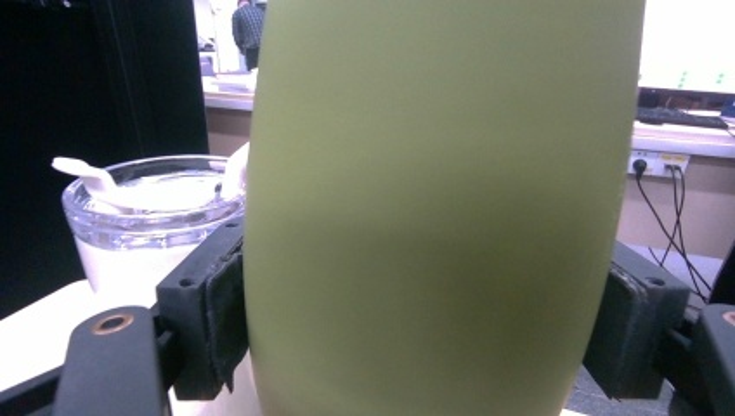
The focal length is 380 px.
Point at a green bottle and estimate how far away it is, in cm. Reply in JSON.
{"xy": [442, 123], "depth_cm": 5.0}
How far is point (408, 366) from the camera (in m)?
0.06
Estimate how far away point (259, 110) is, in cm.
6.1
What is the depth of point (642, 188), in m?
1.26
